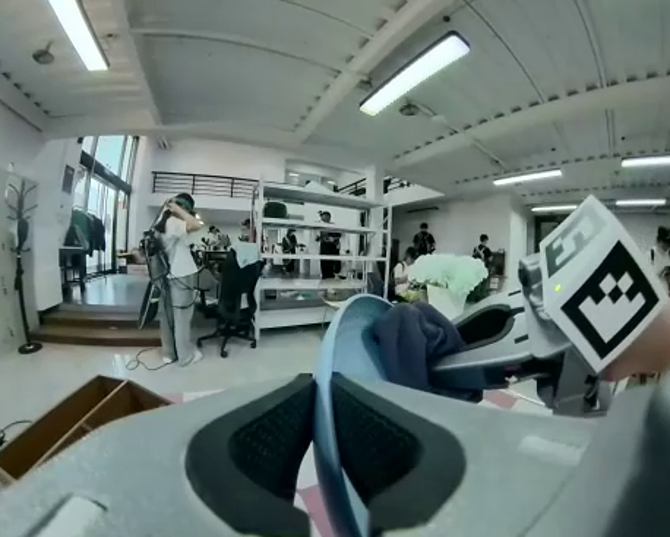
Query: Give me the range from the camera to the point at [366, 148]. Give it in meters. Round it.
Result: approximately 3.38 meters
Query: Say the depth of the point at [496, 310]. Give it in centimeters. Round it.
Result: approximately 18 centimeters
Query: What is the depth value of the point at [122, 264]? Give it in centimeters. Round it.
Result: approximately 376 centimeters
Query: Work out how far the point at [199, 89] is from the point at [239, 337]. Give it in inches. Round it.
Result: approximately 111 inches
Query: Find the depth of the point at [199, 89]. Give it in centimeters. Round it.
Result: approximately 177 centimeters
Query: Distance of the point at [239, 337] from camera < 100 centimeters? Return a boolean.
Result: false
